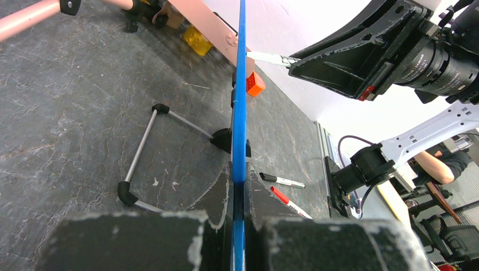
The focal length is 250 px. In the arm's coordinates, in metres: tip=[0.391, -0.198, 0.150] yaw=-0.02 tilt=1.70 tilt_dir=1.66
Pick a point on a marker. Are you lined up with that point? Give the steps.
Marker: pixel (300, 184)
Spot straight below the gripper: (142, 248)
Error right in the picture ≈ 0.275 m
Error up in the picture ≈ 0.211 m
Picture right, in the arm's axes = (cos(yaw), sin(yaw)) = (cos(-0.02), sin(-0.02)) = (1.000, -0.020)
Picture up, in the arm's axes = (-sin(yaw), cos(yaw)) = (0.020, 1.000)
Move = error right × picture right + error up × picture up = 0.275 × (1.000, -0.020) + 0.211 × (0.020, 1.000) = (0.279, 0.205) m
Target = tip + move = (0.391, -0.198) + (0.279, 0.205) = (0.670, 0.007) m
Distance to move = √(0.279² + 0.205²) = 0.346 m
Lined up (within 0.02 m)? 0.346 ≥ 0.02, so no
